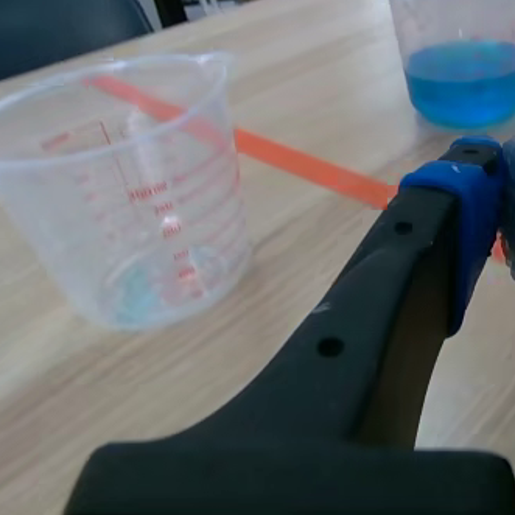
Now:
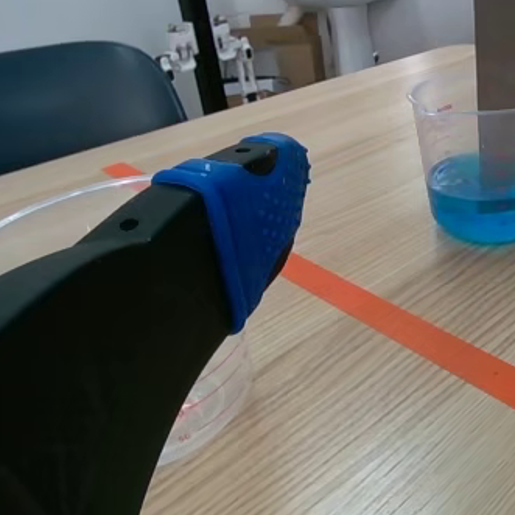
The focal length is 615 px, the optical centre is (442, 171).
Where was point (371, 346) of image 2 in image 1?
[360, 217]
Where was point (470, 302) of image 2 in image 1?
hidden
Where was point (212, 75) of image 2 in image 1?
out of view
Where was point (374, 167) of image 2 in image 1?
[350, 66]
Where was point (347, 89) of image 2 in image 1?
out of view
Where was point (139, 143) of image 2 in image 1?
[110, 56]
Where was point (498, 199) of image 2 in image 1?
[474, 82]
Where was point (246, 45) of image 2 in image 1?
out of view
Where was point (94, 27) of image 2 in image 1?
out of view
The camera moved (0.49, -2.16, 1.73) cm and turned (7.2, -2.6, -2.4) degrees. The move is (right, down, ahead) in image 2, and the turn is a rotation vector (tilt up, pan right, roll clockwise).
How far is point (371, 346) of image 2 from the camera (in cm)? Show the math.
In image 1: (360, 217)
Lens distortion: small
Corrected for the turn = (360, 217) rotated by (-7.2, 2.6, 2.4) degrees = (384, 292)
Parallax in y = 292 − 346 = -54 px
Pixels from centre = 292 − 171 = 121 px
Depth = (focal length × move down − pixels from centre × move ahead) / parallax = (615 × (-2.16) − 121 × 1.73) / (-54) = (-1328.4 − 209.33) / (-54) = -1537.73 / (-54) = 28.5 cm
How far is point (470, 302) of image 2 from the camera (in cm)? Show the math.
In image 1: hidden, so can't triangulate
Depth by eye ≈ 31.0 cm
